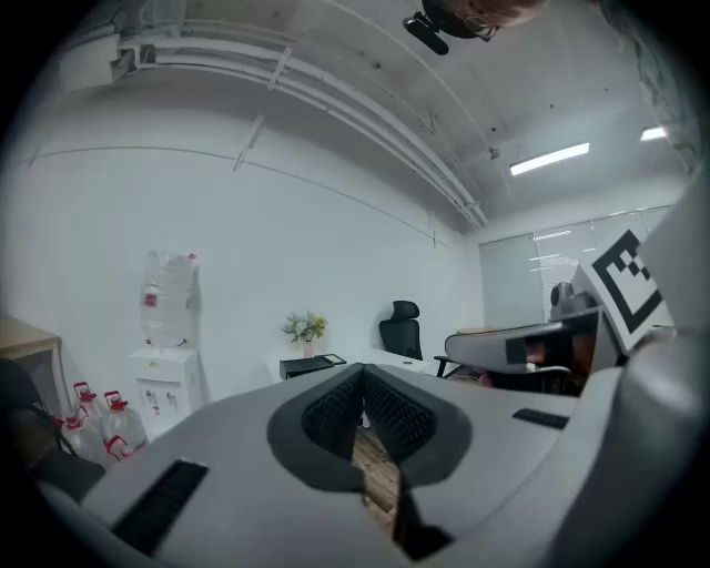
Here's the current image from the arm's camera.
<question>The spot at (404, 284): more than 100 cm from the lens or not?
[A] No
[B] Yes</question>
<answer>[B] Yes</answer>
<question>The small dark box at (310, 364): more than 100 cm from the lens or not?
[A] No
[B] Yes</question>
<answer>[A] No</answer>
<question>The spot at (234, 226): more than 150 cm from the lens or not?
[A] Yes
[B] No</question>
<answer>[B] No</answer>
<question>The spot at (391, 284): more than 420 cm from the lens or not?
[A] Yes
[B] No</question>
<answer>[B] No</answer>
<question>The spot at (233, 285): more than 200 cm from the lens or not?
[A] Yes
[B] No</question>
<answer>[B] No</answer>
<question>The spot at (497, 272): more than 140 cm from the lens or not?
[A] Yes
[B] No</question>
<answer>[A] Yes</answer>
